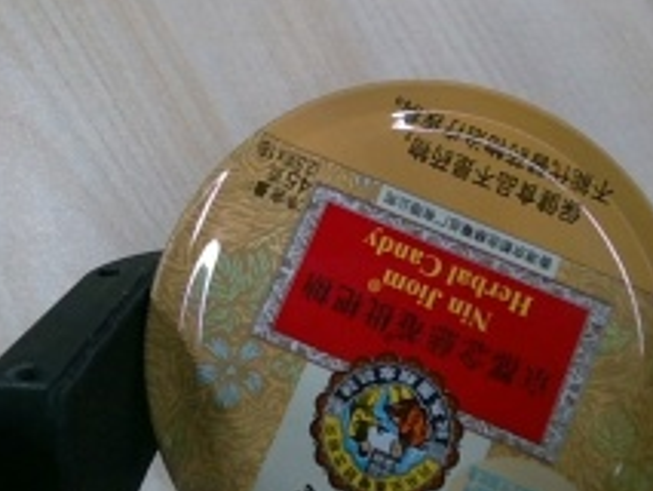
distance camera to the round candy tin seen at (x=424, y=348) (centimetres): 7.8
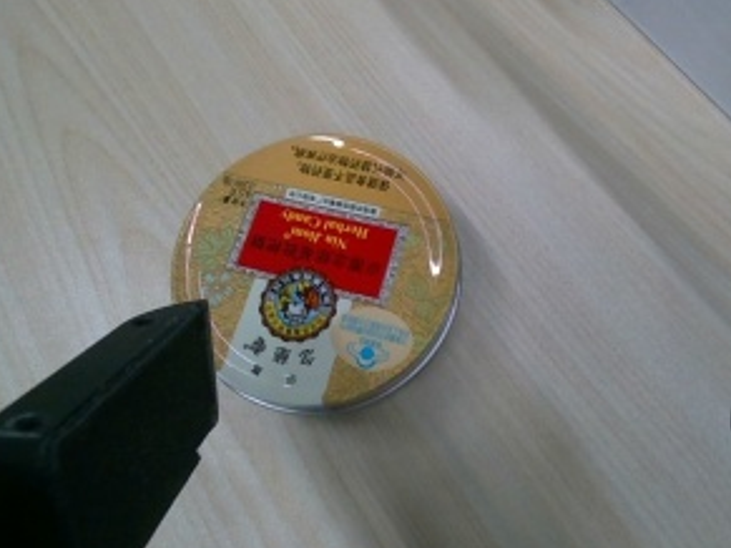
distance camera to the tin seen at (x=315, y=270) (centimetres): 13.3
